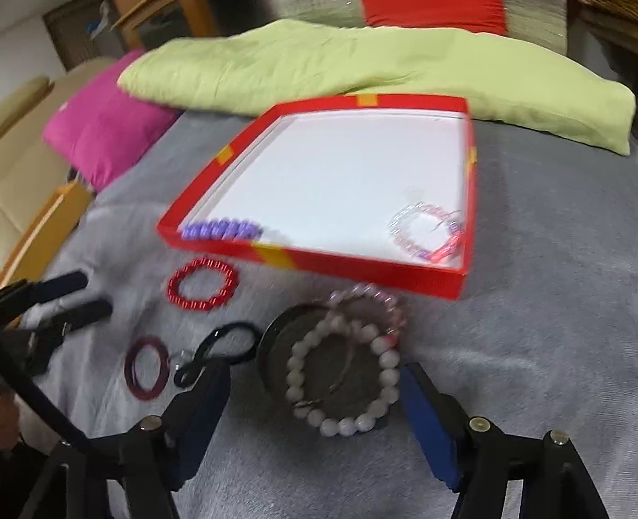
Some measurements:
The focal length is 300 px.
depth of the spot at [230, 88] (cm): 40.1
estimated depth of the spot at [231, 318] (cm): 20.2
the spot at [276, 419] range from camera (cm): 14.9
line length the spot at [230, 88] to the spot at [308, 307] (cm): 39.3
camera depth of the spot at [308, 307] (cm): 19.1
